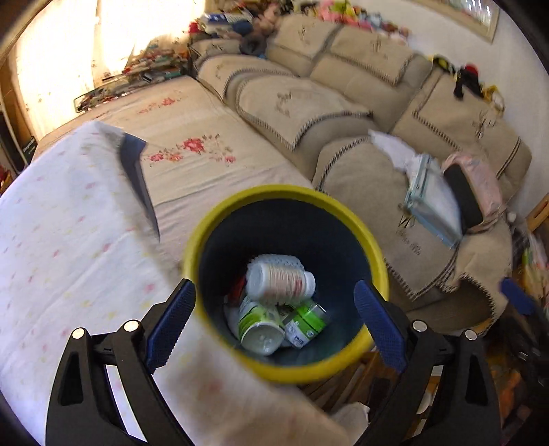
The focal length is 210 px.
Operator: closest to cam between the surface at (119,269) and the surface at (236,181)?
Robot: The surface at (119,269).
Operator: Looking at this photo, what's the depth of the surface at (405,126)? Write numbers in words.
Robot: Ninety centimetres.
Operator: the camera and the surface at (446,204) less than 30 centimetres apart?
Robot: No.
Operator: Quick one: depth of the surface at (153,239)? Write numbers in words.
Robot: Twenty-one centimetres.
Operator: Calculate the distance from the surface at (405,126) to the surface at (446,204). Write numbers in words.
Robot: Fifty-nine centimetres.
